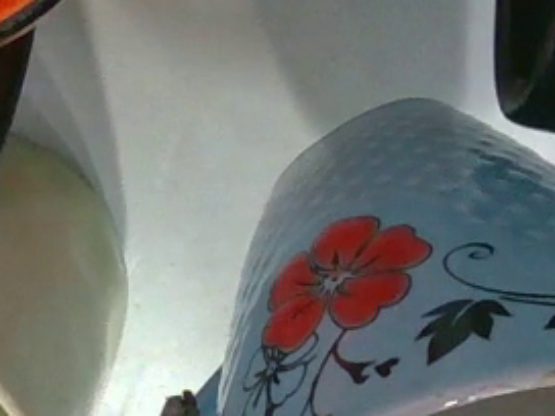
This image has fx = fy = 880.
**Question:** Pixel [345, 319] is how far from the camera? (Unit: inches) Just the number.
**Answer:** 4.4

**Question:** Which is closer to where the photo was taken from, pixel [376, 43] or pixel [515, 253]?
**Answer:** pixel [515, 253]

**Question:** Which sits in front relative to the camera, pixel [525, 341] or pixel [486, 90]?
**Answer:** pixel [525, 341]

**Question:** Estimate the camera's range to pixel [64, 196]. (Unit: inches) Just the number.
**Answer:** 8.3

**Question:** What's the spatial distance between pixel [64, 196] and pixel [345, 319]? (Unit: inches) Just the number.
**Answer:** 4.6

